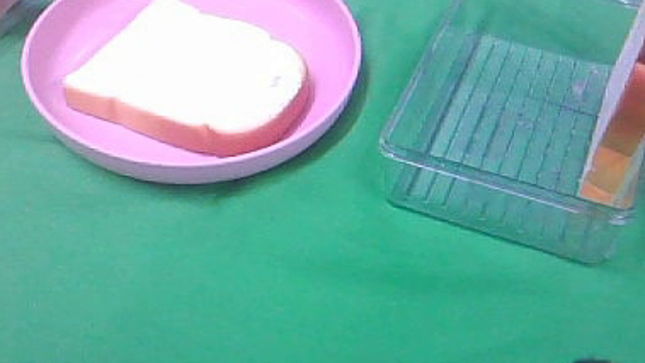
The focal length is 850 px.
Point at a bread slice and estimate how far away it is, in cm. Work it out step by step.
Position in the image: (203, 84)
Opposite edges: (102, 46), (301, 115)
Size in the image = √((301 - 102)² + (115 - 46)²) = 211 px
Actual size ≈ 13.1 cm
Distance = focal length · actual size / size in the image = 850 · 13.1 / 211 = 52.8 cm
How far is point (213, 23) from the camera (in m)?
0.54
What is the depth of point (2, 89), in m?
0.54
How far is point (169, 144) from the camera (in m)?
0.50
